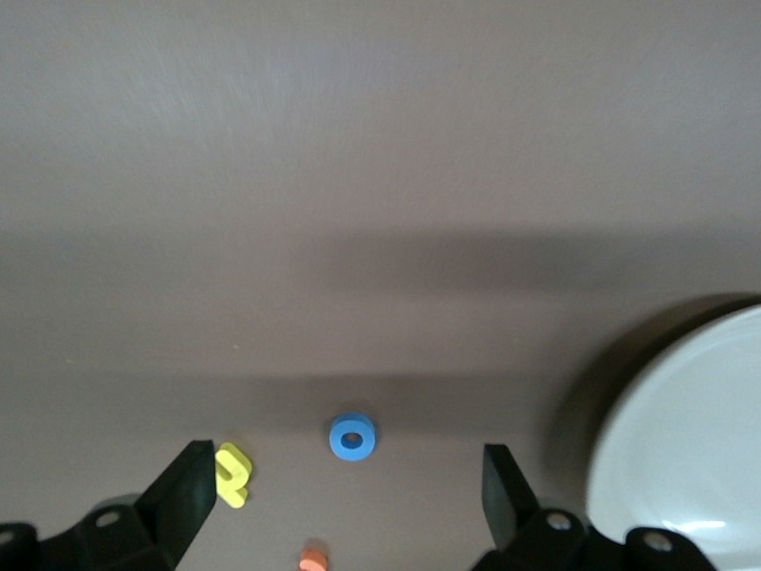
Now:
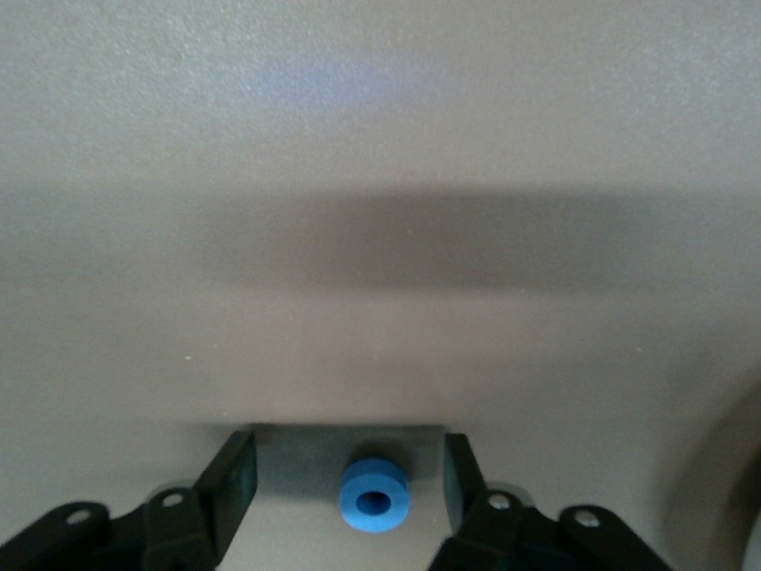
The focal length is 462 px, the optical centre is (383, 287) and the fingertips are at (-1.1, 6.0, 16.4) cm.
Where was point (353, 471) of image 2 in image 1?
[340, 419]
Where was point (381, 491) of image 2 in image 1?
[357, 433]
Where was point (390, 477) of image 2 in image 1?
[363, 423]
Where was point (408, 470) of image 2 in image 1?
[375, 419]
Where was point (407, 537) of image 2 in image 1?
[374, 466]
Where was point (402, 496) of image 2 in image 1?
[370, 436]
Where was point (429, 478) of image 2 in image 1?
[391, 426]
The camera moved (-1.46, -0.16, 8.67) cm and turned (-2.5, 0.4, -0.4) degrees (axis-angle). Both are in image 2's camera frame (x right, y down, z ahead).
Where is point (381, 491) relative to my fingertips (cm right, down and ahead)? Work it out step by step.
In image 1: (357, 433)
Lens distortion: small
Without the rotation = (357, 433) rotated by (2.5, -0.4, 0.4) degrees = (353, 411)
Parallax in y = 411 − 491 = -80 px
Pixels from centre = 411 − 287 = 124 px
Depth = (focal length × move down − pixels from centre × move ahead) ÷ parallax = (462 × (-0.16) − 124 × 8.67) ÷ (-80) = (-73.92 − 1075.08) ÷ (-80) = -1149 ÷ (-80) = 14.4 cm
Right of the camera = (x − centre x) × depth ÷ focal length = (381 − 383) × 14.4 ÷ 462 = -0.1 cm
Down from the camera = (y − centre y) × depth ÷ focal length = (491 − 287) × 14.4 ÷ 462 = 6.4 cm
From the fingertips = (right, down, depth) − fingertips = (-0.1, 6.4, 14.4) − (-1.1, 6.0, 16.4) = (1.0, 0.4, -2.0) cm
Between the fingers? yes
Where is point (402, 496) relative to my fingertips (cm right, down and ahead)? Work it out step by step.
In image 1: (370, 436)
Lens distortion: small
Without the rotation = (370, 436) rotated by (2.5, -0.4, 0.4) degrees = (366, 414)
Parallax in y = 414 − 496 = -82 px
Pixels from centre = 414 − 287 = 127 px
Depth = (focal length × move down − pixels from centre × move ahead) ÷ parallax = (462 × (-0.16) − 127 × 8.67) ÷ (-82) = (-73.92 − 1101.09) ÷ (-82) = -1175.01 ÷ (-82) = 14.3 cm
Right of the camera = (x − centre x) × depth ÷ focal length = (402 − 383) × 14.3 ÷ 462 = 0.6 cm
Down from the camera = (y − centre y) × depth ÷ focal length = (496 − 287) × 14.3 ÷ 462 = 6.5 cm
From the fingertips = (right, down, depth) − fingertips = (0.6, 6.5, 14.3) − (-1.1, 6.0, 16.4) = (1.7, 0.5, -2.1) cm
Between the fingers? yes
